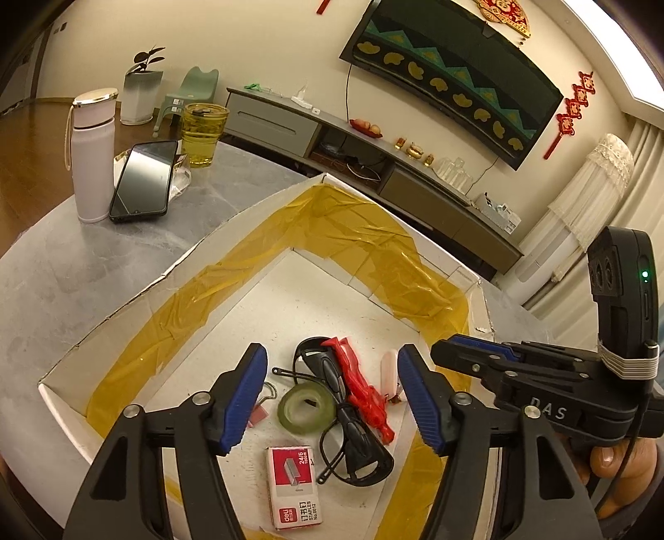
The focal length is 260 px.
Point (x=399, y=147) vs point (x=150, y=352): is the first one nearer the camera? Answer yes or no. No
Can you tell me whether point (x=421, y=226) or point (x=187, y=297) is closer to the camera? Point (x=187, y=297)
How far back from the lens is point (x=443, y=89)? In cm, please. Roughly 113 centimetres
